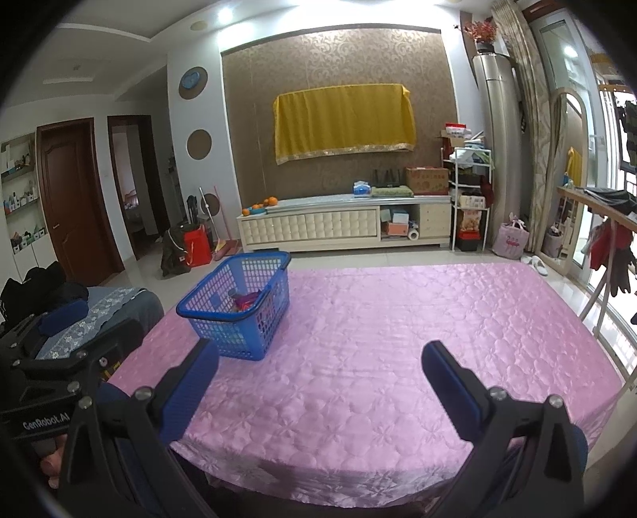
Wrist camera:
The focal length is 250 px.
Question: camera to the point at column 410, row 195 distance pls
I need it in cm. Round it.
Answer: 157 centimetres or so.

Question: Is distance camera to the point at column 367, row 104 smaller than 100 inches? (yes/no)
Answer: yes

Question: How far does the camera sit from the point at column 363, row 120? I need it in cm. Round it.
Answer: About 157 centimetres from the camera.

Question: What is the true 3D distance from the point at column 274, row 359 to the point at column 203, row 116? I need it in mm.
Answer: My estimate is 2202 millimetres.

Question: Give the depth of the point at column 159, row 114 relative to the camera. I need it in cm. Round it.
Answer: Close to 224 centimetres.

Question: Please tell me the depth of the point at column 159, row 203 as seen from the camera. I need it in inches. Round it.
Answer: 110 inches from the camera.

